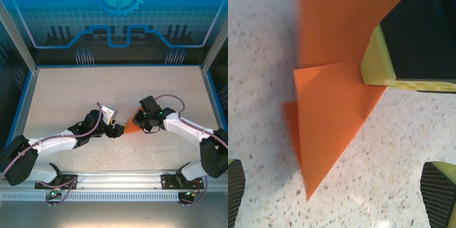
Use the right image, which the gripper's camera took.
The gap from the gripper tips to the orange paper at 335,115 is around 8.5 cm.
